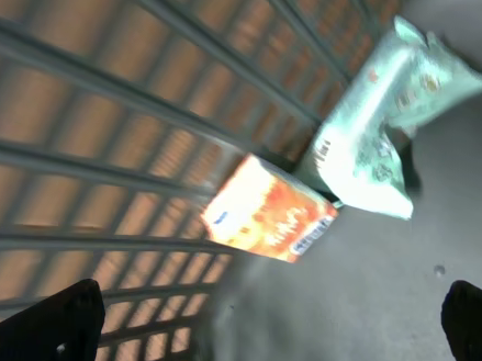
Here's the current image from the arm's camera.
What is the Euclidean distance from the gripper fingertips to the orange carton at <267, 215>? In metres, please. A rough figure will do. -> 0.11 metres
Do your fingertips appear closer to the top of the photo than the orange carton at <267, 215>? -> no
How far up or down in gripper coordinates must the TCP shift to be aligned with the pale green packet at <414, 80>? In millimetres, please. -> up: 31 millimetres
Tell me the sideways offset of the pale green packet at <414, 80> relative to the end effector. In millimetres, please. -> right: 82 millimetres
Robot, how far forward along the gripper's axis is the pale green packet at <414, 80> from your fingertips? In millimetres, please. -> 134 millimetres
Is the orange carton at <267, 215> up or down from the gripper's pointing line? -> down
